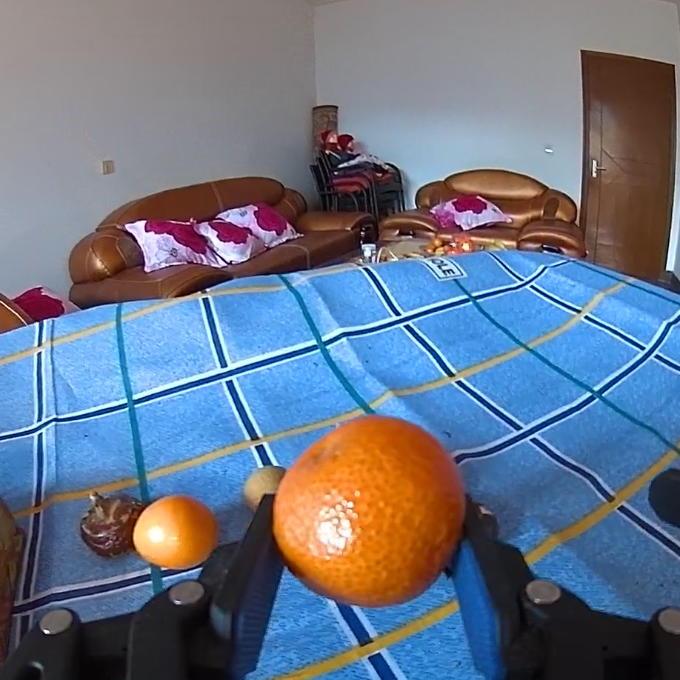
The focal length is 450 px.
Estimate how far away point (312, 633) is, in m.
0.17
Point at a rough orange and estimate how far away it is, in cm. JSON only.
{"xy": [368, 512], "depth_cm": 8.8}
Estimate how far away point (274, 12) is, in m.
2.97
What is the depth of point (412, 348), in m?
0.36
